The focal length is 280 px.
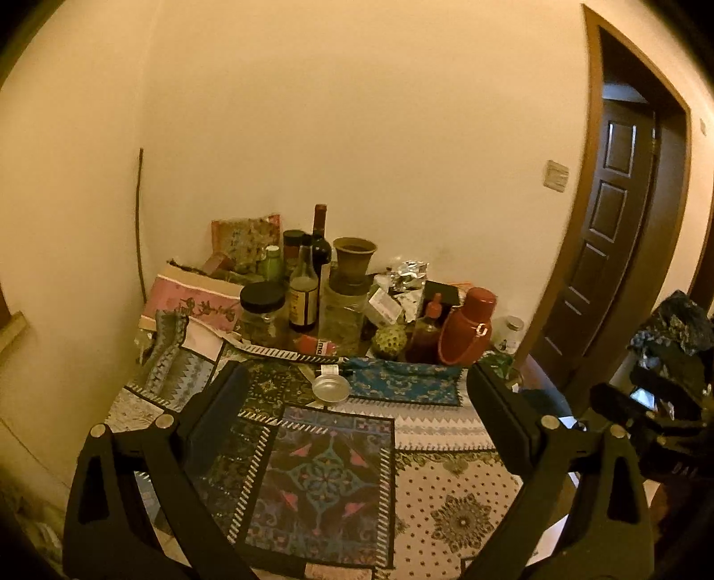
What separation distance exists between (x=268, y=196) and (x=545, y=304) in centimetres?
95.3

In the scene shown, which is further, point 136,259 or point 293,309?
point 136,259

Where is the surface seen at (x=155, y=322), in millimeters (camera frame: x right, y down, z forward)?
(-436, 75, 477)

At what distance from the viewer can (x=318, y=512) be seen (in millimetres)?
277

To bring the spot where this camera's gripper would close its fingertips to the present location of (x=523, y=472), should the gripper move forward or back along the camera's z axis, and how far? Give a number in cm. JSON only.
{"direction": "back", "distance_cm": 7.1}

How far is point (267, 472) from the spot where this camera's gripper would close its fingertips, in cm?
32.7

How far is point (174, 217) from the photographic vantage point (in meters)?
0.715

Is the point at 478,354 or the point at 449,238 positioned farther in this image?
the point at 449,238

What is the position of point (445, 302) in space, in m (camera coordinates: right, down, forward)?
(0.178, 0.029, 0.537)

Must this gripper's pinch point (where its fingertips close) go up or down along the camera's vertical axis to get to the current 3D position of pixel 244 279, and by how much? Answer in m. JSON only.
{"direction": "up", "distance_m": 0.056}

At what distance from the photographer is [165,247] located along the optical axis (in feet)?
2.498

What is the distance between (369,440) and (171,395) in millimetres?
356

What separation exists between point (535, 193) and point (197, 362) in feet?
3.072

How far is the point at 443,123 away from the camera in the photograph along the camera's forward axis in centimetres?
58.1

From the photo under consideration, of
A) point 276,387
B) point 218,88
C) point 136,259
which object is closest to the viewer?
point 276,387

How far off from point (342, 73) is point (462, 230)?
52.7 cm

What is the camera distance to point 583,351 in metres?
1.207

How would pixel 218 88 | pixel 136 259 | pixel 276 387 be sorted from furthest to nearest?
pixel 136 259 > pixel 218 88 > pixel 276 387

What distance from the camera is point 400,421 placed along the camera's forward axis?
0.435 m

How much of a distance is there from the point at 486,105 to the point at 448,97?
0.107 m

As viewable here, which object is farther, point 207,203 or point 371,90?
point 207,203

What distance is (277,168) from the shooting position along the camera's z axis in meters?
0.654

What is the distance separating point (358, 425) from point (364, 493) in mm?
125

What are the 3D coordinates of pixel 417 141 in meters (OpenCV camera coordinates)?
(0.152, -0.367, 0.608)

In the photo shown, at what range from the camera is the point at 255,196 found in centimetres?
69.0

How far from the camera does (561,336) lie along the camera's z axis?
138.9 cm

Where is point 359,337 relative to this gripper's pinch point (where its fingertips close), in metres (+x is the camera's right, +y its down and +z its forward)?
(0.007, 0.067, 0.435)
